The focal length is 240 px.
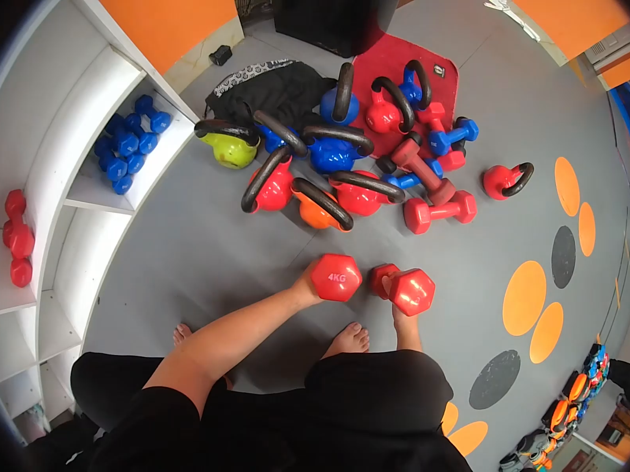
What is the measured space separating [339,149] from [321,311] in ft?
1.353

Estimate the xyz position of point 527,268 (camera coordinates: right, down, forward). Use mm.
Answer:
(727, 111, 588)

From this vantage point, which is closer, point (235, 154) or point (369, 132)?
point (235, 154)

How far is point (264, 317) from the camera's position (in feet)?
1.224

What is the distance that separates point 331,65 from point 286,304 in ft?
2.348

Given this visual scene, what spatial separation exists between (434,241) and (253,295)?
1.747ft

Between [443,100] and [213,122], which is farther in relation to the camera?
[443,100]

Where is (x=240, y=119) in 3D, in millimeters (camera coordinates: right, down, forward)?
(-199, -304, 563)

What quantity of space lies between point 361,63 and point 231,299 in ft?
2.745

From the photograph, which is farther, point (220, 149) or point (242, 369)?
point (242, 369)

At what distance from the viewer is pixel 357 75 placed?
25.11 inches

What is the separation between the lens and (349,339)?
599 mm

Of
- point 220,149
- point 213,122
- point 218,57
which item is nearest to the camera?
point 213,122

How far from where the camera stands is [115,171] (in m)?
0.504

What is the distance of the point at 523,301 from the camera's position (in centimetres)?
61.5

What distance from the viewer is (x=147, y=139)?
0.567 meters

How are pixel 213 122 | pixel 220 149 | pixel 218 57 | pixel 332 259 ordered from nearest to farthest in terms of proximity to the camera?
1. pixel 332 259
2. pixel 213 122
3. pixel 220 149
4. pixel 218 57

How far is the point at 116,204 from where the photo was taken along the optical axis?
1.864 ft

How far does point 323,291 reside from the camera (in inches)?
16.78

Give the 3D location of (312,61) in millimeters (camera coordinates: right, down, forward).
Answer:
(-17, -570, 639)

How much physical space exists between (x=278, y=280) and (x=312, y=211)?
0.210 metres

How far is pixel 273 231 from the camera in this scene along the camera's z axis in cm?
61.6

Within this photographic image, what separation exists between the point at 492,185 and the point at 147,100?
1.166 metres
